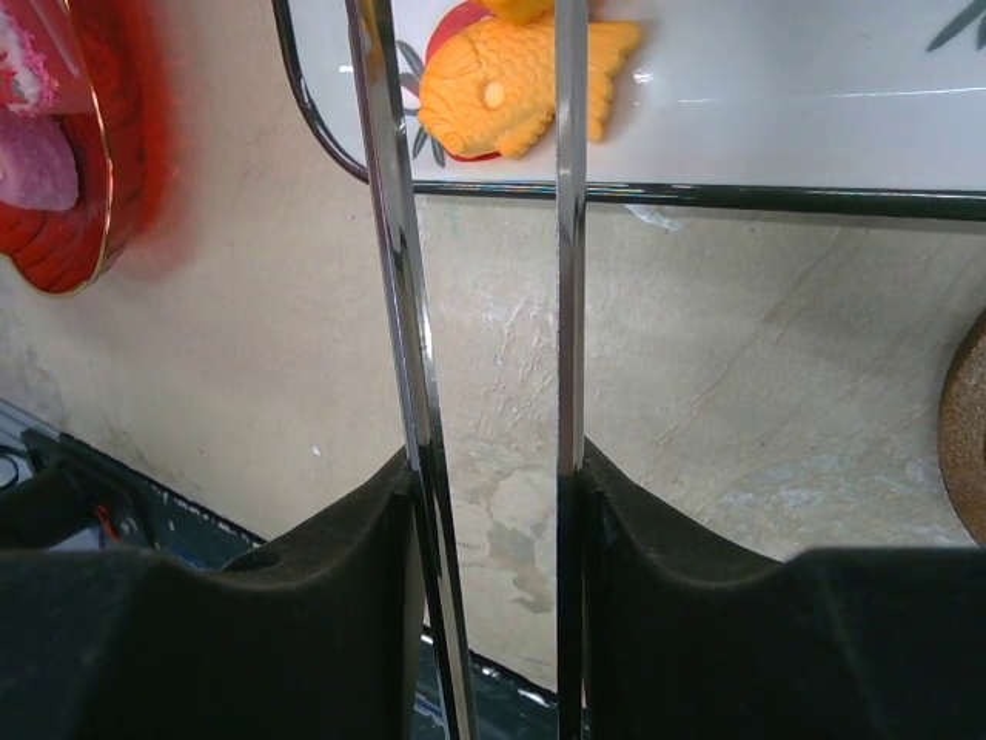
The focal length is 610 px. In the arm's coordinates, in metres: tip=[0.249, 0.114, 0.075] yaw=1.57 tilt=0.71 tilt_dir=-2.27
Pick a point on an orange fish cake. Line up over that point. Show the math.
Orange fish cake: pixel (487, 84)
Where the gripper would land: (610, 350)
Offset right in the picture ≈ -0.030 m
Offset up in the picture ≈ 0.079 m
Picture right, in the arm's axes = (cos(yaw), sin(yaw)) = (cos(1.57), sin(1.57)) = (0.001, 1.000)
Picture up, in the arm's axes = (-sin(yaw), cos(yaw)) = (-1.000, 0.001)
Move = offset right · picture right + offset up · picture up = -0.030 · (0.001, 1.000) + 0.079 · (-1.000, 0.001) = (-0.079, -0.030) m
Goal = tip + move = (0.249, 0.114) + (-0.079, -0.030) = (0.170, 0.084) m
Length of the move = √((-0.079)² + (-0.030)²) = 0.085 m
Already lined up (within 0.02 m)? 0.085 ≥ 0.02, so no
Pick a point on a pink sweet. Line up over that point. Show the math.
Pink sweet: pixel (39, 176)
Where the gripper would land: (610, 350)
Offset right in the picture ≈ -0.314 m
Offset up in the picture ≈ 0.037 m
Picture right, in the arm's axes = (cos(yaw), sin(yaw)) = (cos(1.57), sin(1.57)) = (0.001, 1.000)
Picture up, in the arm's axes = (-sin(yaw), cos(yaw)) = (-1.000, 0.001)
Move = offset right · picture right + offset up · picture up = -0.314 · (0.001, 1.000) + 0.037 · (-1.000, 0.001) = (-0.037, -0.314) m
Goal = tip + move = (0.249, 0.114) + (-0.037, -0.314) = (0.212, -0.200) m
Length of the move = √((-0.037)² + (-0.314)²) = 0.316 m
Already lined up (within 0.02 m)? 0.316 ≥ 0.02, so no
